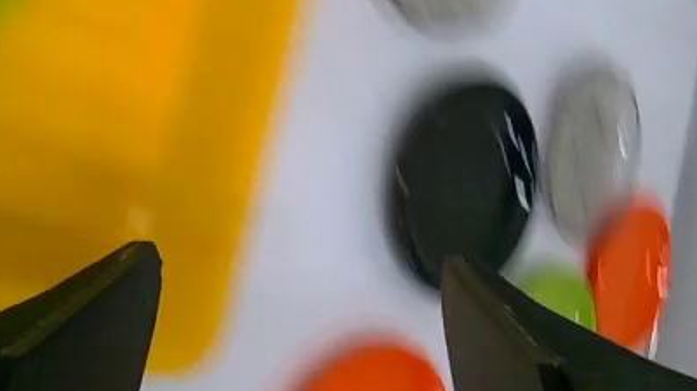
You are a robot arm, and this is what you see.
<question>Is the claw right of the black plate at pixel (468, 162)? Yes or no?</question>
<answer>no</answer>
<question>Suppose the gripper extends 10 cm forward. Do the fingertips end up short of the point level with the black plate at pixel (468, 162)? Yes or no?</question>
<answer>yes</answer>
